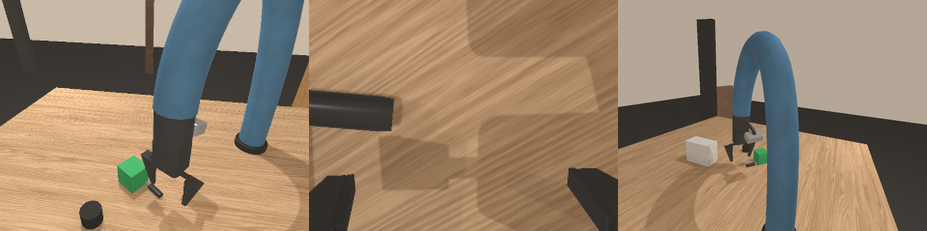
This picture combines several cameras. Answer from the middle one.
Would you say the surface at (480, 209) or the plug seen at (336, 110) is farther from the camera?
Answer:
surface at (480, 209)
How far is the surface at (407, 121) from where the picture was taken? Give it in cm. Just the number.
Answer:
16.4
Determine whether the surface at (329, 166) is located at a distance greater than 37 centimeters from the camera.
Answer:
No
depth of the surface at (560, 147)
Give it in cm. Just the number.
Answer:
17.9
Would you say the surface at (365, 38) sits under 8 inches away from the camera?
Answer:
Yes
